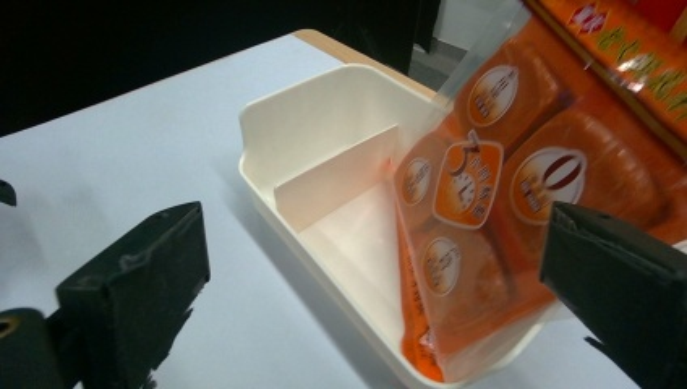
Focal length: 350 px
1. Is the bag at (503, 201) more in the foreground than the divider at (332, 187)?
yes
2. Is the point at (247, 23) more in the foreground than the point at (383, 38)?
yes
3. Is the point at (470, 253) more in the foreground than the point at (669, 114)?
no
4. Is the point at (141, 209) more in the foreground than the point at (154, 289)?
no
